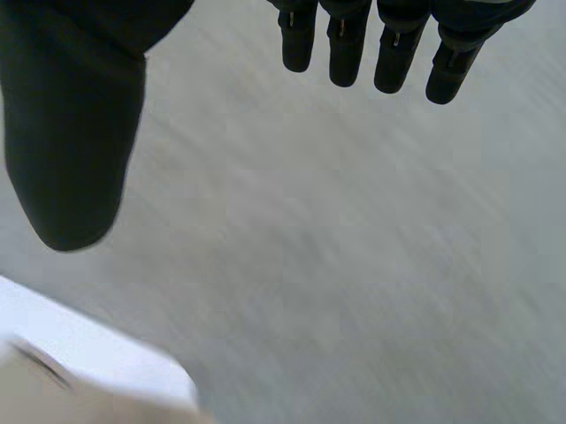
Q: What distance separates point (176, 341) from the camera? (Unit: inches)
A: 21.5 in
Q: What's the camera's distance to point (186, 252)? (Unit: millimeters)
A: 536 mm
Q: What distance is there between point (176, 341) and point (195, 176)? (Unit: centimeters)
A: 26.1 cm
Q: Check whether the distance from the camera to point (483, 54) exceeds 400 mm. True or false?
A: true
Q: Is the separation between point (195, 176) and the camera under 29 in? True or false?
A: true
